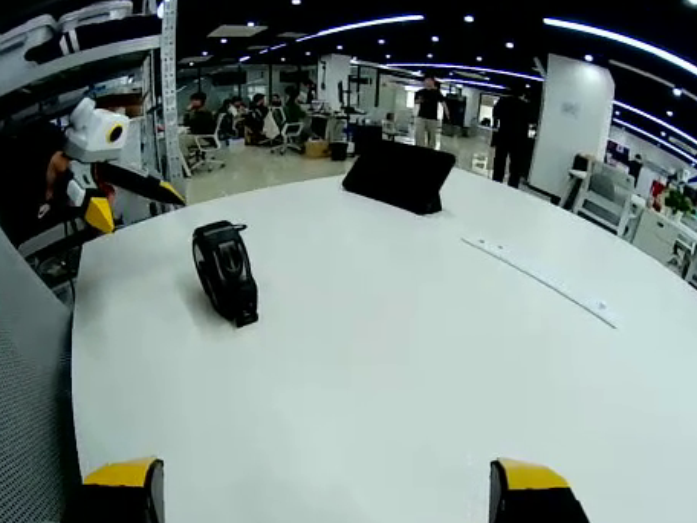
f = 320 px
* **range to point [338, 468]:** 7 inches
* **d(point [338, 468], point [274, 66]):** 272 inches
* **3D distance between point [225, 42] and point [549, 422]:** 277 inches
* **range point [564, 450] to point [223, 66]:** 275 inches
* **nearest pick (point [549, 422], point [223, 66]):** point [549, 422]
